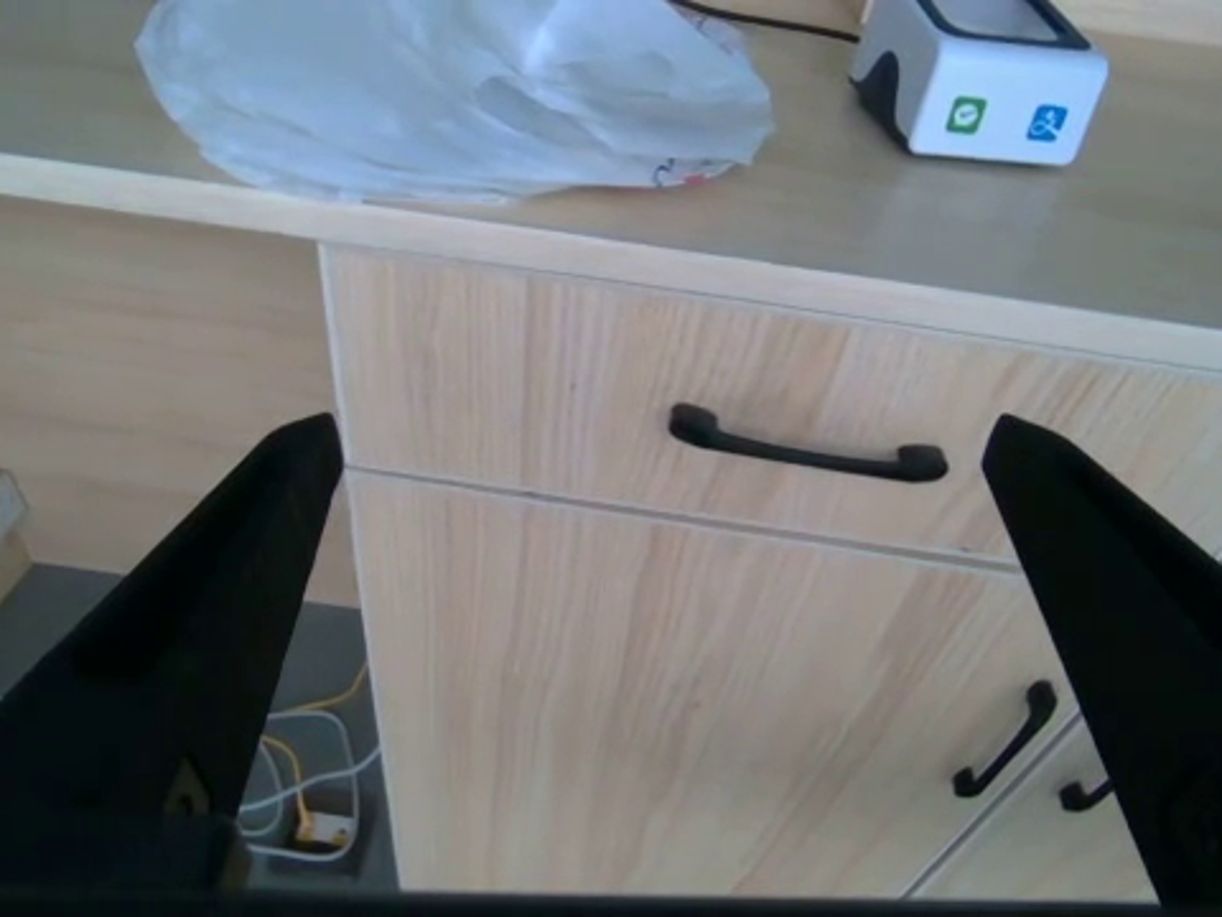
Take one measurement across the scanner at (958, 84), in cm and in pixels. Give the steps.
Actual span ≈ 11.5 cm
Opposite edges: (851, 84), (1106, 84)
Span in the image = 1106 - 851 = 255 px
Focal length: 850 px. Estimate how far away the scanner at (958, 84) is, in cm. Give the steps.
Distance = focal length · actual span / span in the image = 850 · 11.5 / 255 = 38.3 cm
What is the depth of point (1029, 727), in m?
0.461
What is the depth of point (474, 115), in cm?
32.8
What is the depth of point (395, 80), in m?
0.329
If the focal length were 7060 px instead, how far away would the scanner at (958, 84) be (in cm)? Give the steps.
Distance = focal length · actual span / span in the image = 7060 · 11.5 / 255 = 318.4 cm
